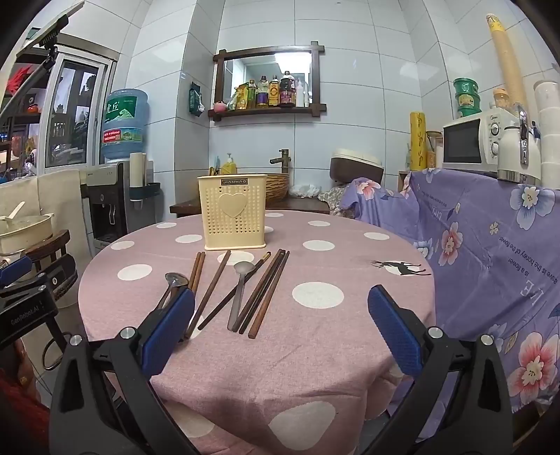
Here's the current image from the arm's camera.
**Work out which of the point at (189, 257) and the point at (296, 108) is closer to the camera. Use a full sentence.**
Looking at the point at (189, 257) and the point at (296, 108), what sits nearer the lens is the point at (189, 257).

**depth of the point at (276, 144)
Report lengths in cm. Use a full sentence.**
The z-distance from the camera to the point at (276, 144) is 129.8 cm.

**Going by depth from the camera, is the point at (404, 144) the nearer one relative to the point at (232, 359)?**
No.

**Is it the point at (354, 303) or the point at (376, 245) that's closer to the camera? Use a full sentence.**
Comparing the point at (354, 303) with the point at (376, 245), the nearer to the camera is the point at (354, 303).

